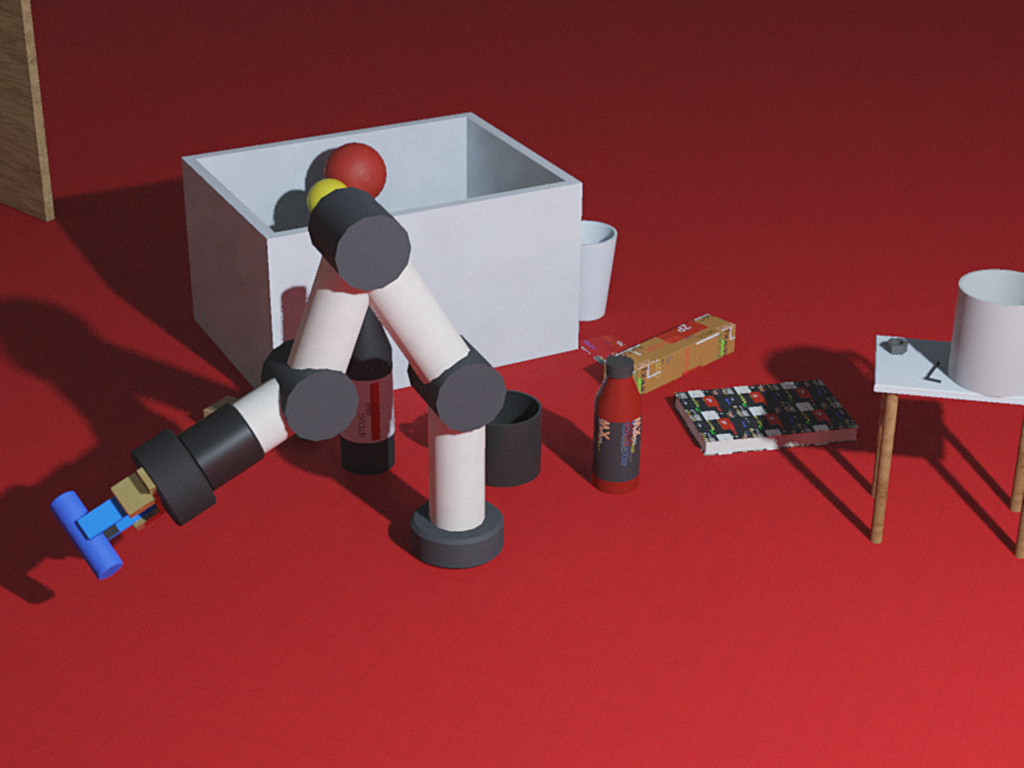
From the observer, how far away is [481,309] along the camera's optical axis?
2.18 m

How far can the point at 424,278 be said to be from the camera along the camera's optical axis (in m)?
2.13

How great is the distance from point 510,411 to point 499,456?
0.274 feet

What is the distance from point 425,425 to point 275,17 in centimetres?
178.3

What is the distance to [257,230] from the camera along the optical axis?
2.03 meters

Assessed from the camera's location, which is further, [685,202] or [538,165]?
[685,202]

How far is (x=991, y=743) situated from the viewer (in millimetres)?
1570

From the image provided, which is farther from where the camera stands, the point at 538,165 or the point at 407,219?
the point at 538,165

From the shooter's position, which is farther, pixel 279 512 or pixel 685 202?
pixel 685 202

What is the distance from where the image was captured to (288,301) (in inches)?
80.84

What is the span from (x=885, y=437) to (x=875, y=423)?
295 millimetres

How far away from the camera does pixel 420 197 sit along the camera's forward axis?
2.41 m

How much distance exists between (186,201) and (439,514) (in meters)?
0.67

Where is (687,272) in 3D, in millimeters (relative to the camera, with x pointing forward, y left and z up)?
(2493, -241, 153)

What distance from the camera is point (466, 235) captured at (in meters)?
2.13

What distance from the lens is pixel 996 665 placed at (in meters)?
1.67

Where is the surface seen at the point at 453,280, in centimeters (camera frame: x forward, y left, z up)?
(214.6, 6.9, 12.2)

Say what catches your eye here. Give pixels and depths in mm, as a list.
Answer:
- nut (896, 346): 1835 mm
